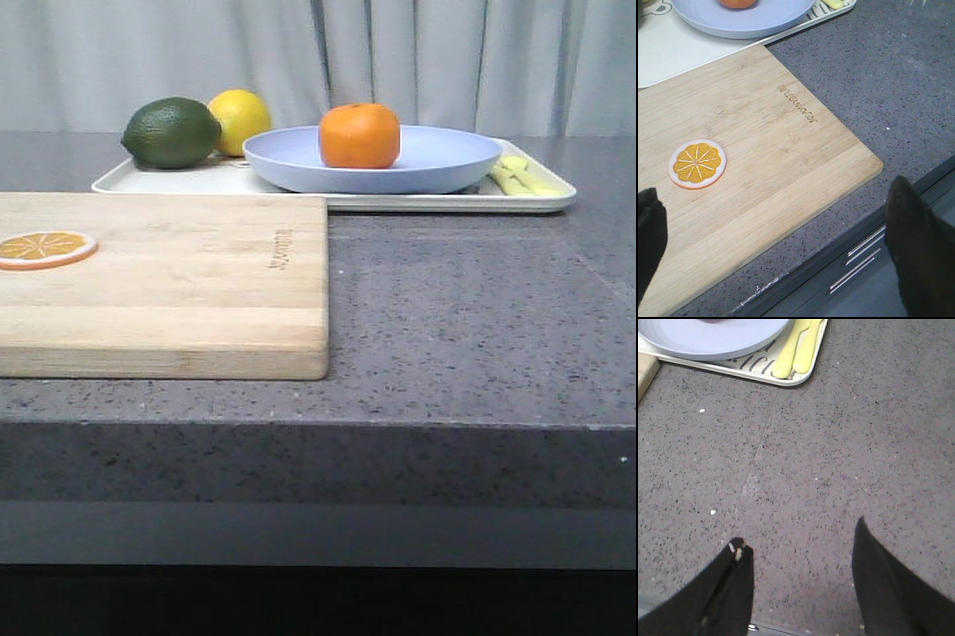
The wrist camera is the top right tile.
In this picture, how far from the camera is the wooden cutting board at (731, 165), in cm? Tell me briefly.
Along the camera's viewing axis, the wooden cutting board at (731, 165) is 32.9 centimetres out.
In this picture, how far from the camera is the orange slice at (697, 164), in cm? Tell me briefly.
Along the camera's viewing axis, the orange slice at (697, 164) is 32.5 centimetres out.
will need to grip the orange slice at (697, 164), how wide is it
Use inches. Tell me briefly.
The width across the orange slice at (697, 164) works out to 2.3 inches.
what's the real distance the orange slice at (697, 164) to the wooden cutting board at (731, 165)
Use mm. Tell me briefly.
Straight-line distance, the orange slice at (697, 164) to the wooden cutting board at (731, 165): 33 millimetres.
